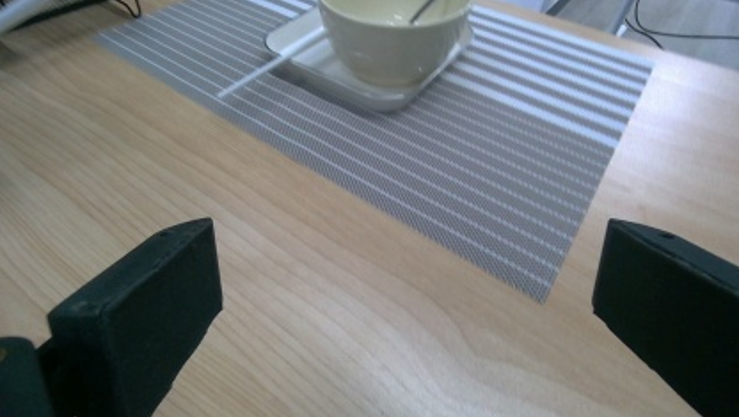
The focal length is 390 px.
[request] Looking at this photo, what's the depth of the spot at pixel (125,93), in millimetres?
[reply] 314 mm
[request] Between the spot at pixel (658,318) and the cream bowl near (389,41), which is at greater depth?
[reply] The cream bowl near (389,41)
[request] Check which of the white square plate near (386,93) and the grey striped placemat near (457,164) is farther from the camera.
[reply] The white square plate
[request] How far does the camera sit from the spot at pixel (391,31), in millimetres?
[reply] 254 mm
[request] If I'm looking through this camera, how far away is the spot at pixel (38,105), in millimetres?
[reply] 303 mm
